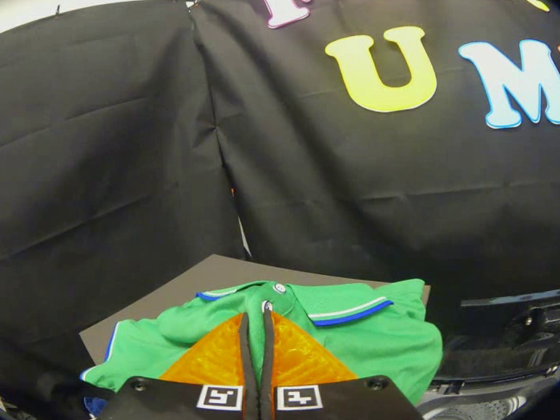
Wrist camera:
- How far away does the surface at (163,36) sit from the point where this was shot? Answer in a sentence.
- Along the camera's viewing axis, the surface at (163,36) is 738mm out.
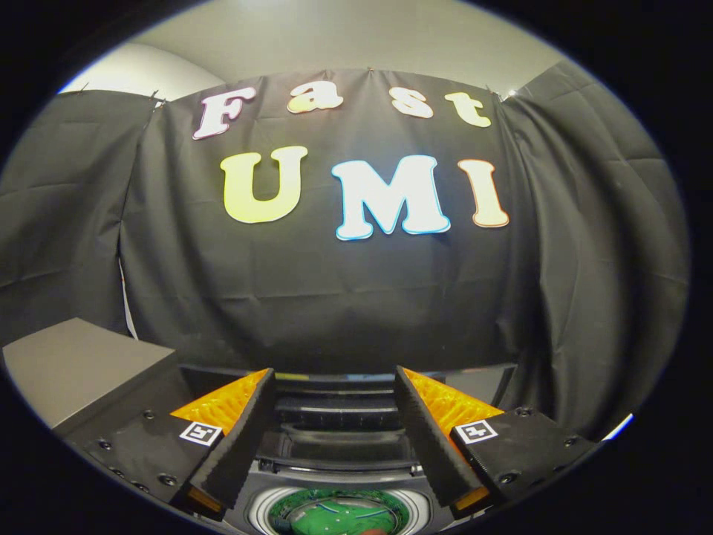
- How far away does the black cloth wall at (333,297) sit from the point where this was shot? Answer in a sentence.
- Along the camera's viewing axis, the black cloth wall at (333,297) is 746mm out.
